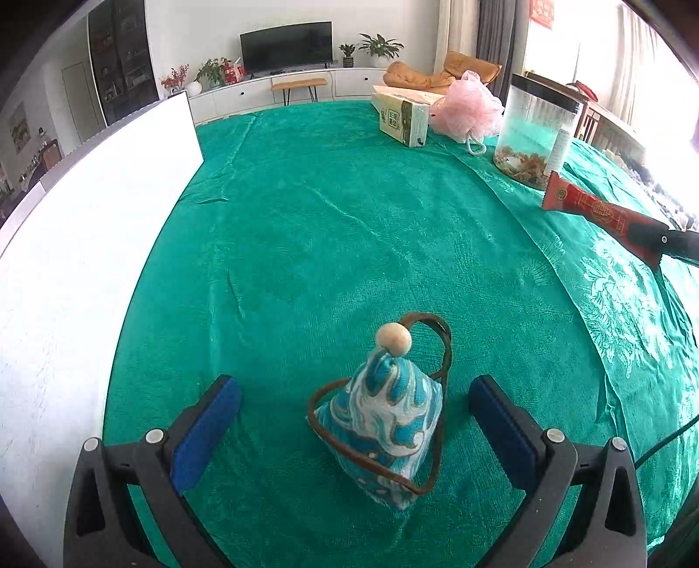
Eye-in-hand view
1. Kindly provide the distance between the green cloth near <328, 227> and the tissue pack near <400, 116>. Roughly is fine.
Approximately 0.18 m.
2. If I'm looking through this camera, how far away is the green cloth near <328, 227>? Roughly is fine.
Approximately 0.17 m.
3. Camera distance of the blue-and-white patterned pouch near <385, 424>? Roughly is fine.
Approximately 0.07 m.
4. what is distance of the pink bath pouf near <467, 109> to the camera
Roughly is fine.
Approximately 0.23 m.
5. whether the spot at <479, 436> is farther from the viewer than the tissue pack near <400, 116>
No.
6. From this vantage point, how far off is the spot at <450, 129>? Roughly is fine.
Approximately 0.26 m.
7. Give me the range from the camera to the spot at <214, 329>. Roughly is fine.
Approximately 0.13 m.
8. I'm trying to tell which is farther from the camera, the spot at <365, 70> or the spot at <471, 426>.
The spot at <365, 70>.
